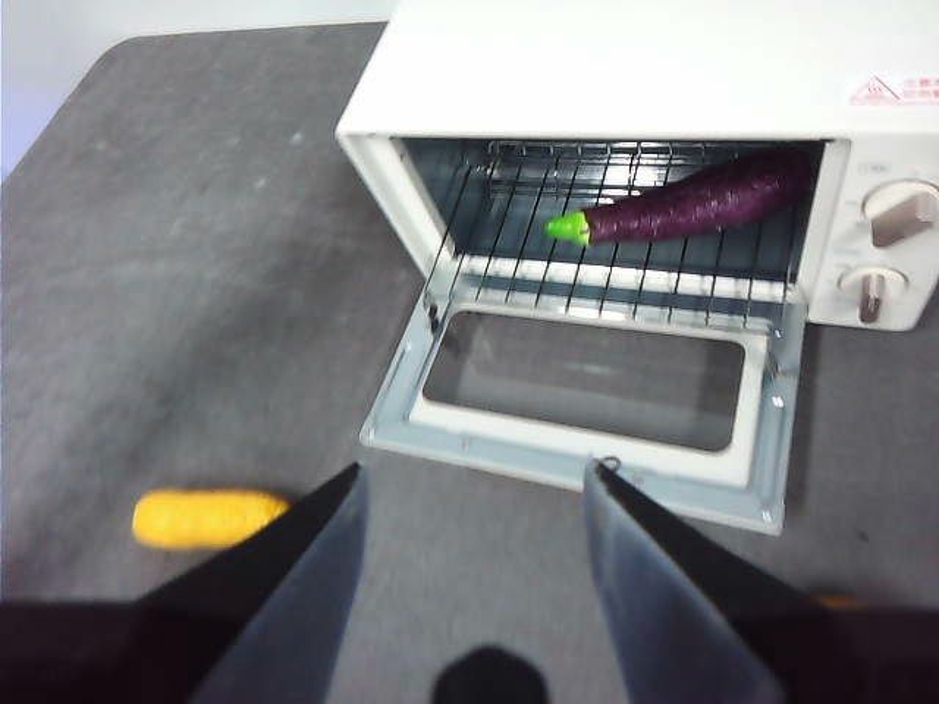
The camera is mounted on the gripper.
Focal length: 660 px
In standard image coordinates, is the x value of the eggplant greater than half the image width?
Answer: yes
Ranked by vertical place in the image, with rank 1 nearest the top edge, which of the eggplant or the corn cob has the lower-numbered rank?
Answer: the eggplant
If the gripper sweeps from the far left of the camera view to the far right, does it pass the corn cob before or after passing its current position?
Answer: before
Are both of these false from the camera's view: 'the corn cob is right of the gripper' and 'the gripper is left of the corn cob'?
Answer: yes
If I rotate the picture 270 degrees clockwise, is the gripper above or below the eggplant?
Answer: below
